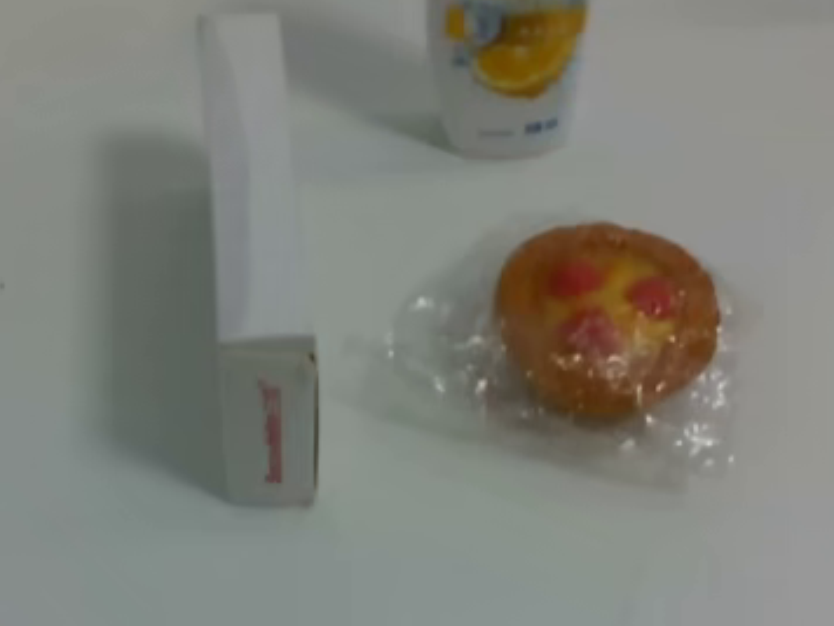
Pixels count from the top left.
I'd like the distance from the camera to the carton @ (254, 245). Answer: ~16.3 in
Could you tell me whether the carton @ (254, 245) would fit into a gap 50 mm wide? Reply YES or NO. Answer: YES
